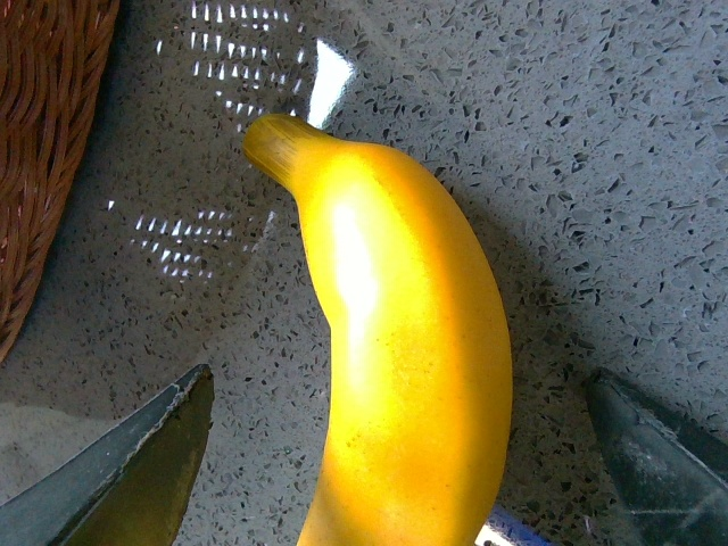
how much further forward from the jaw tips to the basket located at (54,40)
Give it in m. 0.074 m
Which one, up or down in the camera frame, makes the tool point straight at the basket? up
Where is the basket left-right relative to the gripper fingers, and how far, in m? left by 0.100 m
